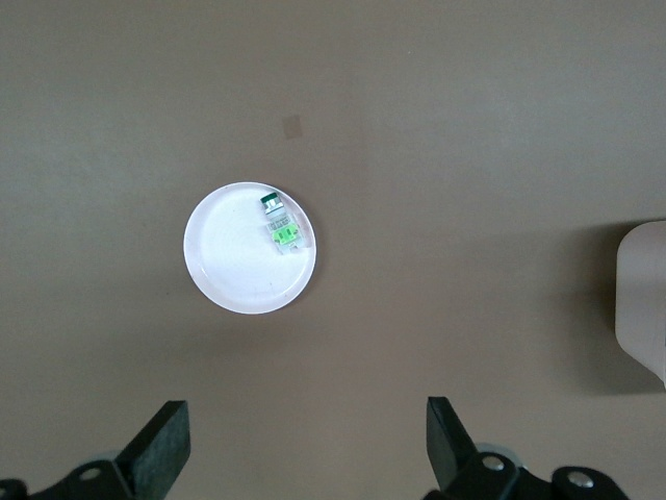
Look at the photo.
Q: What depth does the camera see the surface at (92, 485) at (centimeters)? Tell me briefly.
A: Looks like 9.8 cm.
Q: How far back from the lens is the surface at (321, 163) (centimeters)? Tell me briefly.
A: About 55.5 cm.
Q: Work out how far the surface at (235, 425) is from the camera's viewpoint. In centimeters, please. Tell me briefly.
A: I'd say 61.8 cm.
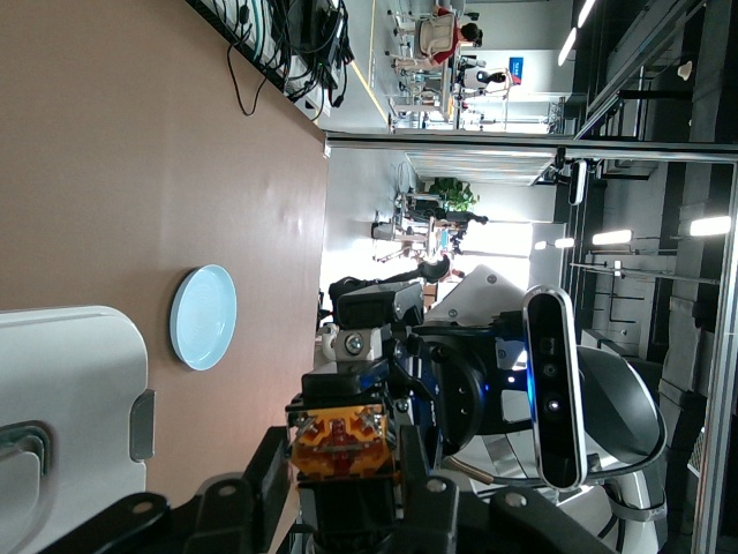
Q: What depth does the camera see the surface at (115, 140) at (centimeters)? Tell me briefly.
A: Looks like 56.9 cm.
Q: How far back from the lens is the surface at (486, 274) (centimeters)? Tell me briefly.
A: About 31.9 cm.
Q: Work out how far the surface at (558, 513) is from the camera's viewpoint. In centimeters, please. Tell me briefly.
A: I'd say 10.4 cm.
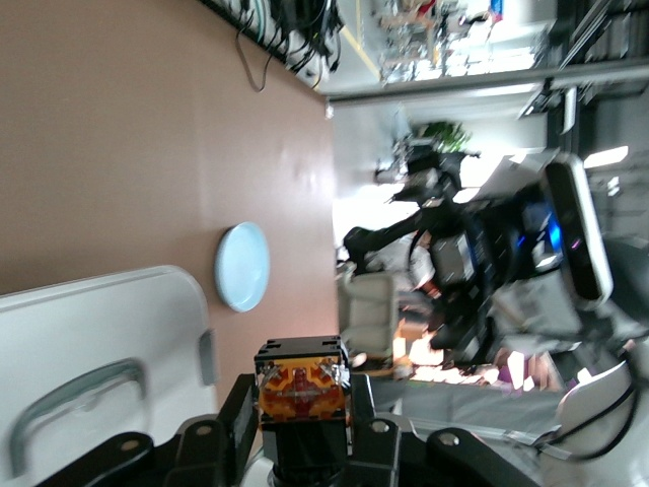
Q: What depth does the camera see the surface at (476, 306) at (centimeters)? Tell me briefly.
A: Looks like 25.5 cm.
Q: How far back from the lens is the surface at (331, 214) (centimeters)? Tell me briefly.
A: About 145.6 cm.
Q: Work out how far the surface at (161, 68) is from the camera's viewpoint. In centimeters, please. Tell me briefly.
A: I'd say 61.6 cm.
